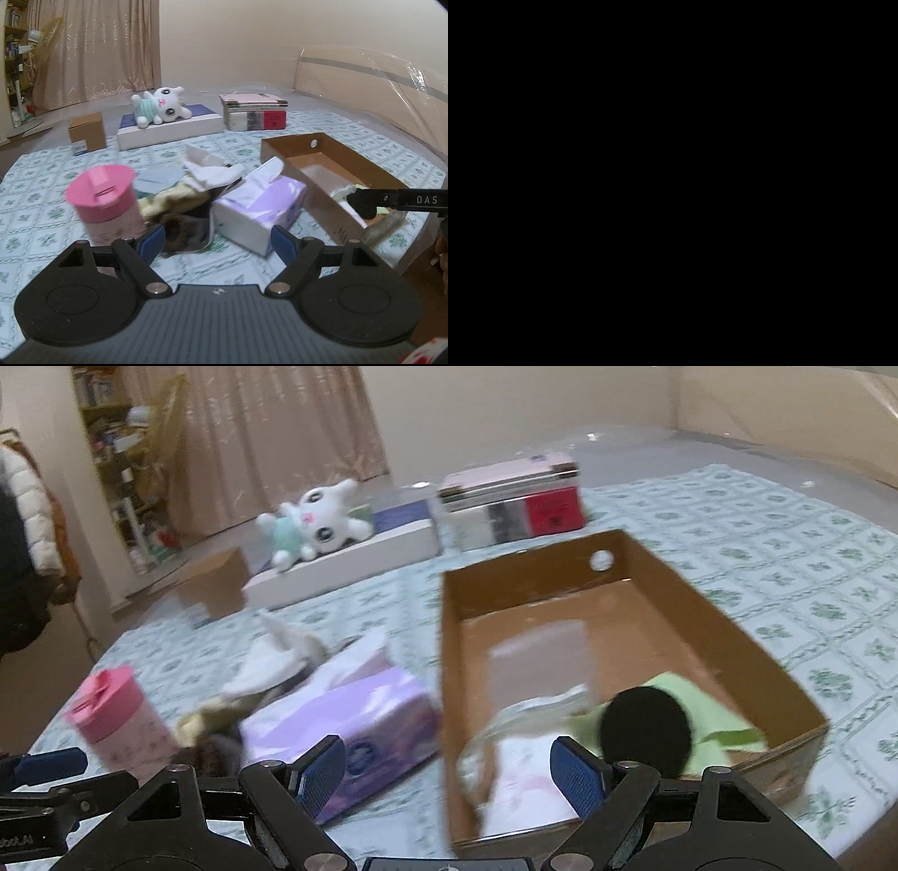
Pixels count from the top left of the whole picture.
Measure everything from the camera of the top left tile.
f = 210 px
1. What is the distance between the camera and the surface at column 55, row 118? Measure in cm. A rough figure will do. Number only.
130
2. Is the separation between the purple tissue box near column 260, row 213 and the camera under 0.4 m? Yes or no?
Yes.
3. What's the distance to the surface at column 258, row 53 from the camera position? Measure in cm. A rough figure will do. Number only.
152
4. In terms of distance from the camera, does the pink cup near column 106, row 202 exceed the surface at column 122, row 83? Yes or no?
No.
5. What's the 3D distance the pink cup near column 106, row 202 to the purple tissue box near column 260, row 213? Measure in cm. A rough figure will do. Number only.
19
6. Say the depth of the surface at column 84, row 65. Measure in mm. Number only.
1585
